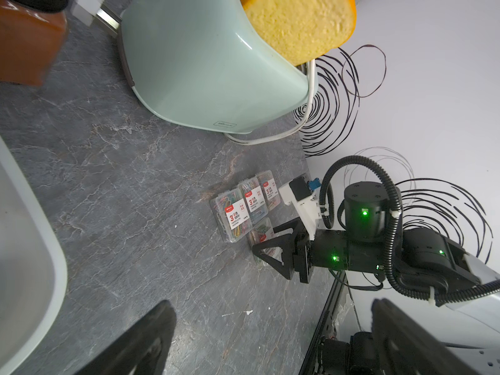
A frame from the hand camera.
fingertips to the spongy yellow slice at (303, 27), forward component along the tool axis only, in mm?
Estimated 188 millimeters.
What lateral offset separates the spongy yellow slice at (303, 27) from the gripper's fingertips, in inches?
It comes to 1.2 inches to the right.
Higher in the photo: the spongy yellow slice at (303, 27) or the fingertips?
The spongy yellow slice at (303, 27) is higher in the photo.
